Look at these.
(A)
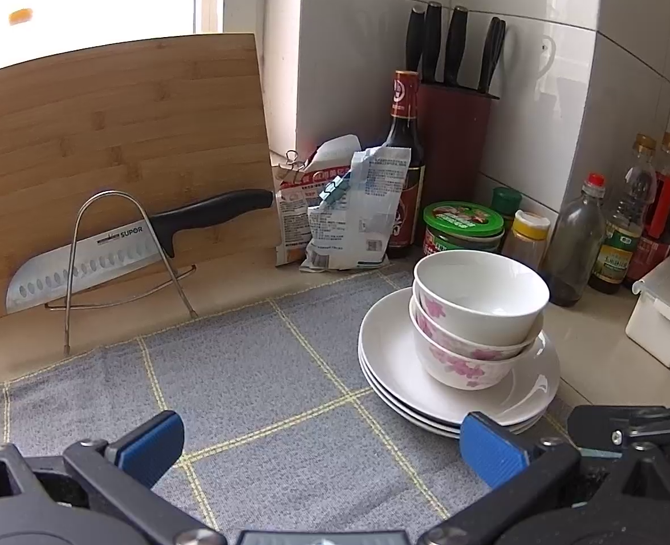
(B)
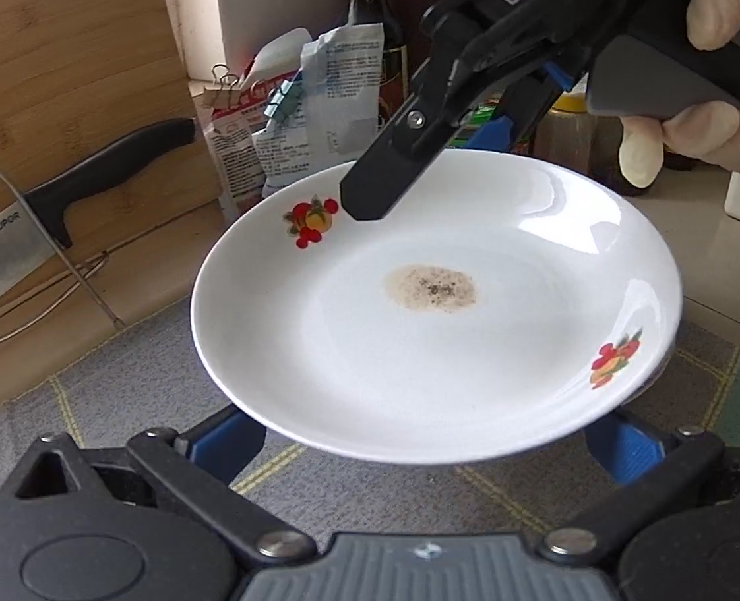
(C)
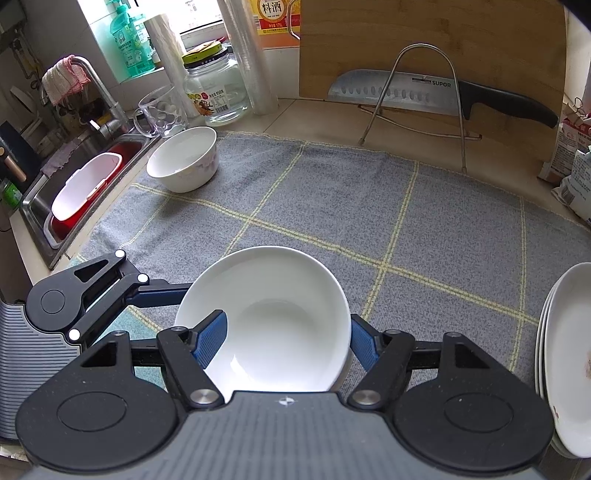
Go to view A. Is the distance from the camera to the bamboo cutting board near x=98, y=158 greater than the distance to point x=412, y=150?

no

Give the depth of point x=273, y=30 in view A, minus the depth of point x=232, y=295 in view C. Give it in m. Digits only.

0.359

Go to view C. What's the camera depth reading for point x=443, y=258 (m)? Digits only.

0.233

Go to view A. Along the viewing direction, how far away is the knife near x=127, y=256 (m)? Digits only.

0.385

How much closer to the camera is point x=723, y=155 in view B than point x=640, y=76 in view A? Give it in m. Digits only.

0.314

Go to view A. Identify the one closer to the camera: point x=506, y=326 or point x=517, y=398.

point x=506, y=326

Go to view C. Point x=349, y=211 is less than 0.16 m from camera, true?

no

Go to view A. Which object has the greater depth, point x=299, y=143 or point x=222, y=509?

point x=299, y=143

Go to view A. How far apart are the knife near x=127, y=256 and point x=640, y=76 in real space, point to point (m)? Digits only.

0.723

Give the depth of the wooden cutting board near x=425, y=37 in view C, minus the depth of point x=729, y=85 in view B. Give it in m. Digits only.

0.083

